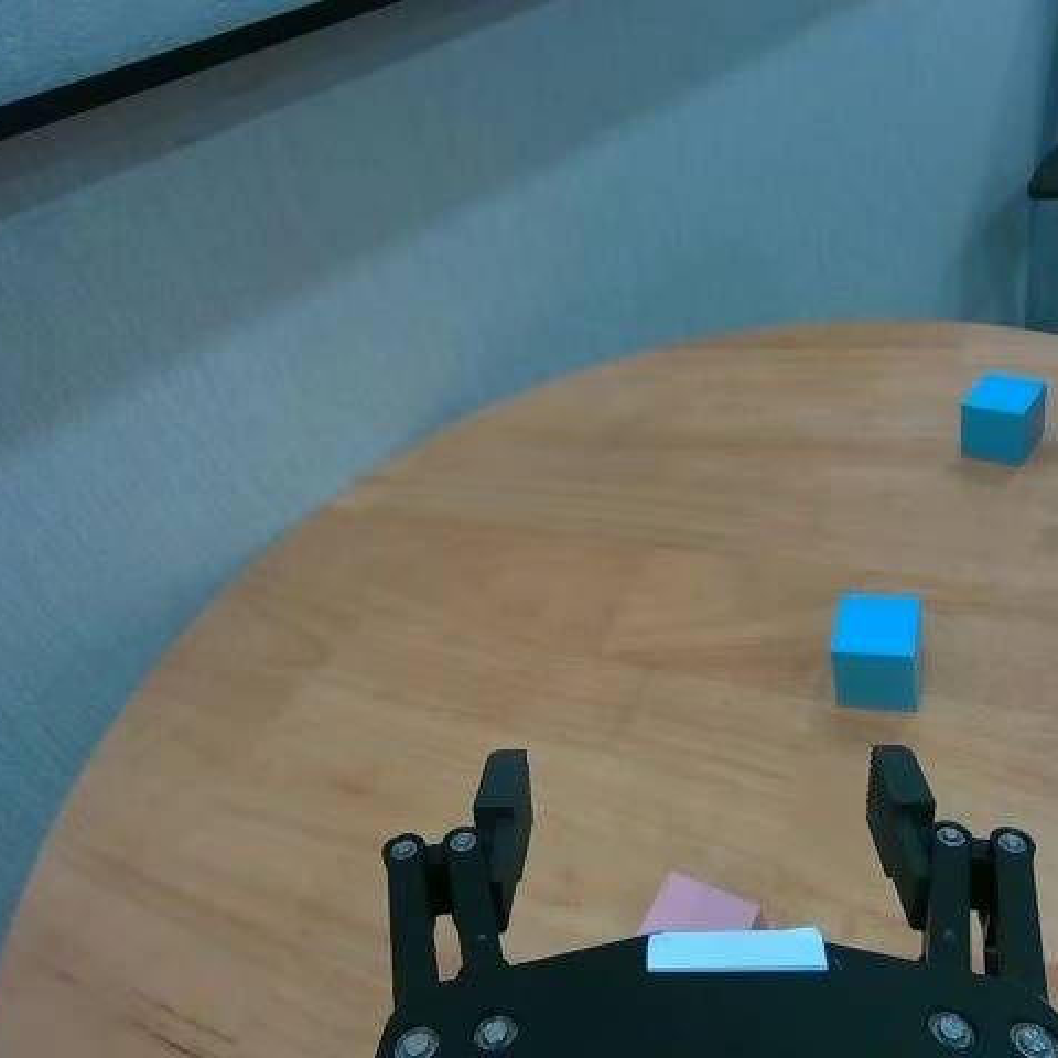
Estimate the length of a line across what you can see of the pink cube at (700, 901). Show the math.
Actual size ≈ 2.8 cm
Edge pixels: (652, 904), (749, 899)
Size in pixels = √((749 - 652)² + (904 - 899)²) = 97 px
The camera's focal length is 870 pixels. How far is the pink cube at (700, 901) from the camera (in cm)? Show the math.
Depth = focal length × actual size / size in pixels = 870 × 2.8 / 97 = 25.1 cm
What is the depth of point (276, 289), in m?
0.490
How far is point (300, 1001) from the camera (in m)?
0.287
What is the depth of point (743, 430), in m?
0.494
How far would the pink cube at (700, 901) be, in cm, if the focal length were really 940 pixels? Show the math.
Depth = focal length × actual size / size in pixels = 940 × 2.8 / 97 = 27.1 cm
